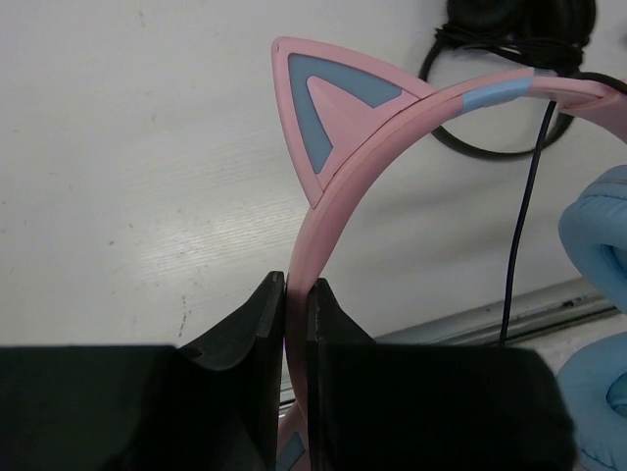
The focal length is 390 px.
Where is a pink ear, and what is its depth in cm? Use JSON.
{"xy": [338, 93], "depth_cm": 11.8}
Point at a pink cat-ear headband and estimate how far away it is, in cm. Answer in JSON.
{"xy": [354, 110], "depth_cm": 11.9}
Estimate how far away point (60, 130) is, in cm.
38.2
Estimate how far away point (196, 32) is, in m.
0.38
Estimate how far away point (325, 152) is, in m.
0.12
